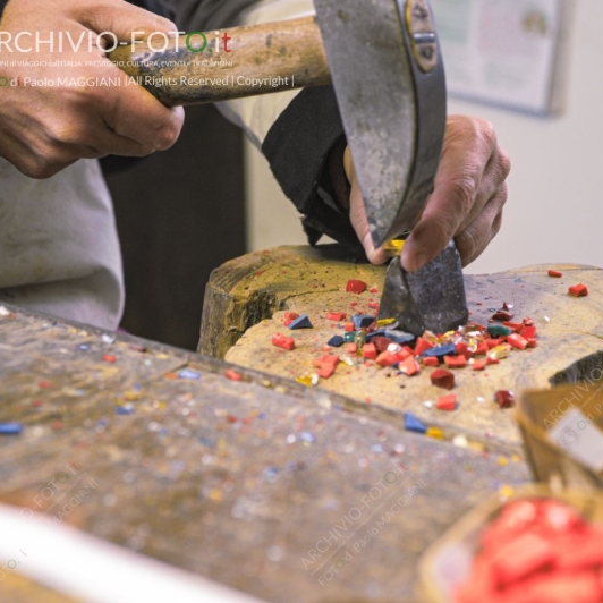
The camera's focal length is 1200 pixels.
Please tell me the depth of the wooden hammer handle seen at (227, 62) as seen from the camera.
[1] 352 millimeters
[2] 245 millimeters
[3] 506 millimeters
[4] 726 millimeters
[4] 726 millimeters
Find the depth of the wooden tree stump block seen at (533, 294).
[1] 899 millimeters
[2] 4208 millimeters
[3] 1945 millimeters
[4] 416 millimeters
[1] 899 millimeters
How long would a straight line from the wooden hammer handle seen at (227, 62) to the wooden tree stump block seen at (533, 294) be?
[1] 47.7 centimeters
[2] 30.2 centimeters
[2] 30.2 centimeters
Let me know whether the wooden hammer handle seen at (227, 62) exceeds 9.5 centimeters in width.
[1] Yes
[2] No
[2] No
